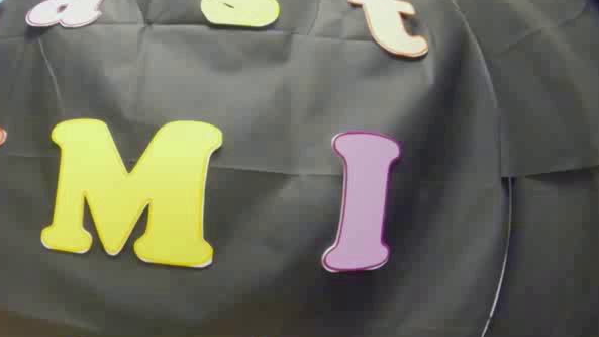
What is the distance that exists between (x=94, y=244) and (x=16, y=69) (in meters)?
0.541

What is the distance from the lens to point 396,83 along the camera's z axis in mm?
797

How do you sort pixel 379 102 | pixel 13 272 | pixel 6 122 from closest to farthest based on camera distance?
pixel 13 272, pixel 6 122, pixel 379 102

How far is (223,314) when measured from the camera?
543mm

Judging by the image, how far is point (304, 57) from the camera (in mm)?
753

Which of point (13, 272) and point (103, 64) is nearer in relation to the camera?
point (13, 272)

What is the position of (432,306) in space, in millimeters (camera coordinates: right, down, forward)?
(344, 327, 651)

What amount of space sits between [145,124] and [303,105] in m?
0.338

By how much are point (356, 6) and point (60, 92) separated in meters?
0.879

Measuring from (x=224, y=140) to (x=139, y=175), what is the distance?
0.605 ft

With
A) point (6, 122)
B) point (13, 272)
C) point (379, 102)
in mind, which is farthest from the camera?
point (379, 102)

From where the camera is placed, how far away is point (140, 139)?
57.6cm

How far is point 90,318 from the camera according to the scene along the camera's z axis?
0.454 meters

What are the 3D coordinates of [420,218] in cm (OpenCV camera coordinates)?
(28.6, 11.2, 69.7)

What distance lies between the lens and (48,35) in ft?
1.864

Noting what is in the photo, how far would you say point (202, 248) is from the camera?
0.553 metres

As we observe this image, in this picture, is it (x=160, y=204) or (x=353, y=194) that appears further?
(x=353, y=194)

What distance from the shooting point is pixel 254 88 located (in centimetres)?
68.4

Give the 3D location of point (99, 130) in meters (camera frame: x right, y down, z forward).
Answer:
(-0.390, -0.099, 0.553)

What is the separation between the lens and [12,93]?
0.510 m

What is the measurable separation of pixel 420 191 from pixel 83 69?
32.22 inches

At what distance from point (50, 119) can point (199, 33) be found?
1.369 ft
